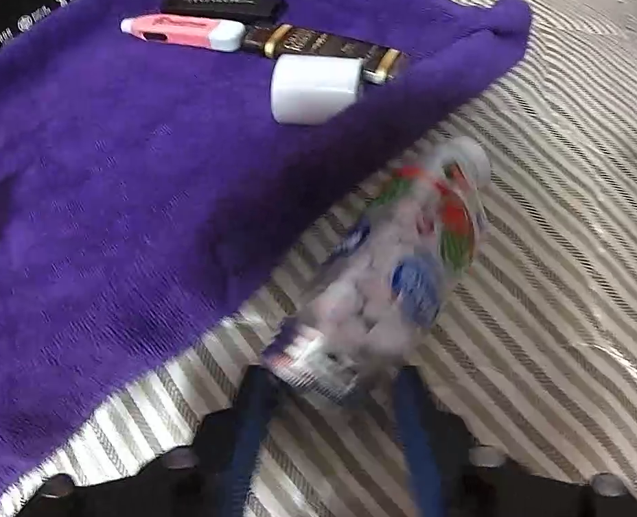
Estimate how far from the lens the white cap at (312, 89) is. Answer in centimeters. About 14.4 cm
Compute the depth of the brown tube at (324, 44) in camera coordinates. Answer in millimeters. About 177 mm
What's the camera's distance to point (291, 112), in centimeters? About 15.2 cm
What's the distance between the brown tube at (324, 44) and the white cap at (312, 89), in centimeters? About 5.0 cm
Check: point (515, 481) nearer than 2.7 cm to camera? No
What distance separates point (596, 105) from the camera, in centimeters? About 17.6 cm
